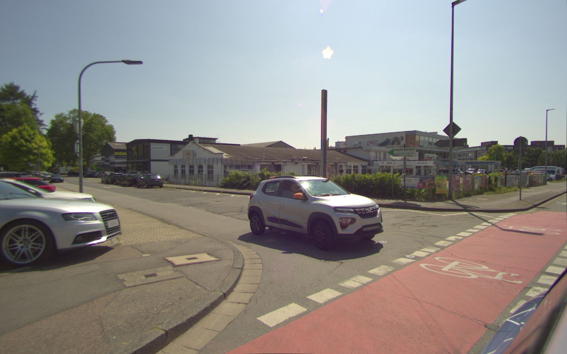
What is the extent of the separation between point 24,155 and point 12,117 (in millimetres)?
20684

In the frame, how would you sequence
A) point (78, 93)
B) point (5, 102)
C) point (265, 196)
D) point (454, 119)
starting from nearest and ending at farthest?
point (265, 196)
point (78, 93)
point (454, 119)
point (5, 102)

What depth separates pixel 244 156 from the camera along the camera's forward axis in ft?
117

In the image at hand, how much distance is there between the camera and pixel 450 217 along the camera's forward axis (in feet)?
30.6

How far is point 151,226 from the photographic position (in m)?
8.22

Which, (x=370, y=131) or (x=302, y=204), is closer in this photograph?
(x=302, y=204)

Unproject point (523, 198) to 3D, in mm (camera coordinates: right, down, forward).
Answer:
(12743, 1226, 15326)

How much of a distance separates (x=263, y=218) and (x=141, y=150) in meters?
59.3

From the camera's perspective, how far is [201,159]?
4007cm

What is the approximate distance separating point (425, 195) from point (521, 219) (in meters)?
4.70

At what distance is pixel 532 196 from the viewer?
16.2 meters

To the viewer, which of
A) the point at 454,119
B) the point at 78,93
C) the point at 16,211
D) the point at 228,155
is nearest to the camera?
the point at 16,211

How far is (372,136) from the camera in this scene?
75.9 m

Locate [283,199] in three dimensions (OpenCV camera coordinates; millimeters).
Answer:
(97, 577, 6866)

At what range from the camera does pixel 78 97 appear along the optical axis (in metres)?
11.4

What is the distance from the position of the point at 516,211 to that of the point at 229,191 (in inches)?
649

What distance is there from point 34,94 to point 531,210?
9400cm

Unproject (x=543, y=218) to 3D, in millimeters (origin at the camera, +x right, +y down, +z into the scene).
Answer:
(8361, 1362, 9302)

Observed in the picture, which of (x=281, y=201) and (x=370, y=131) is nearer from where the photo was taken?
(x=281, y=201)

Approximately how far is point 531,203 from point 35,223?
671 inches

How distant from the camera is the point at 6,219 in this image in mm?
4101

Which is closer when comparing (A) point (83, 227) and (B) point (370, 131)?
(A) point (83, 227)

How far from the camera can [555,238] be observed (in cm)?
636
